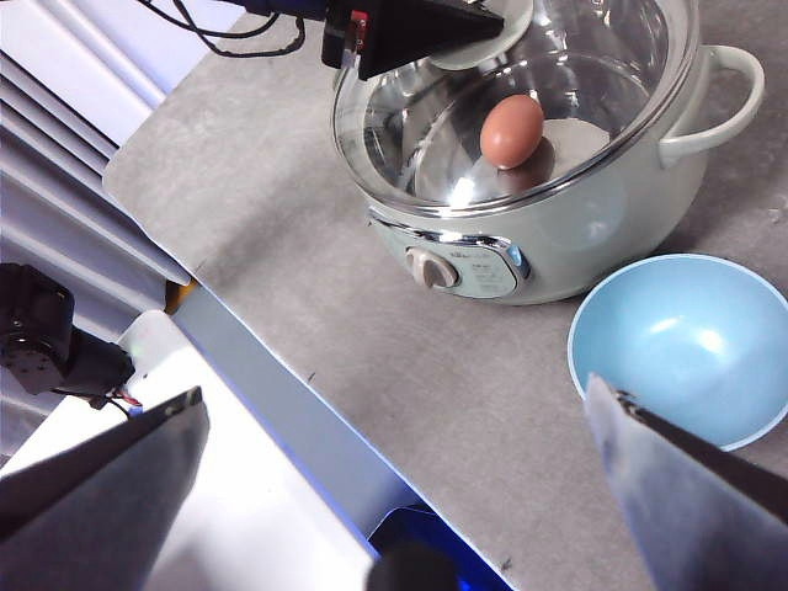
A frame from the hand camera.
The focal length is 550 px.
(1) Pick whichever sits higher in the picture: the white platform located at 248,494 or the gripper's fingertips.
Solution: The gripper's fingertips
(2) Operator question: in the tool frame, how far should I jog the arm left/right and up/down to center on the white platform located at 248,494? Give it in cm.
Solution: Left 12.6 centimetres / down 24.5 centimetres
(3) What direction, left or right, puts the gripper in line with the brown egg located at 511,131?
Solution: Right
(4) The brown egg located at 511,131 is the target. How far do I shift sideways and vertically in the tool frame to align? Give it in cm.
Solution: Right 7.8 centimetres / up 3.7 centimetres
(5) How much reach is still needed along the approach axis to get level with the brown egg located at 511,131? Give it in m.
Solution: About 0.298 metres
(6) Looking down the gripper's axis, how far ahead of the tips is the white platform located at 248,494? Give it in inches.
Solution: About 9.8 inches
